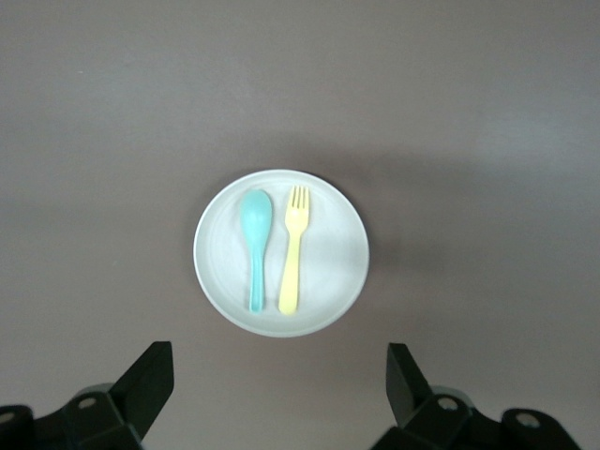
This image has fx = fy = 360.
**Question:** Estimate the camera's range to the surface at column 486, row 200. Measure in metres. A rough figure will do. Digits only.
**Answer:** 0.41

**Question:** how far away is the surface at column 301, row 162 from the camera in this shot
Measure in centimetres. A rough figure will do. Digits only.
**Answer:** 40

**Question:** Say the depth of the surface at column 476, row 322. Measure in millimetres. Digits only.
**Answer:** 448

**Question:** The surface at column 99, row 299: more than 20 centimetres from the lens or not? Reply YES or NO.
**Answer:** YES

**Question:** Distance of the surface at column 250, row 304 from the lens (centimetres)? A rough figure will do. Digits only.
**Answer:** 43

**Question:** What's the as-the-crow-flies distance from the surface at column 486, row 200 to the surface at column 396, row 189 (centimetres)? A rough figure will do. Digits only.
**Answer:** 10

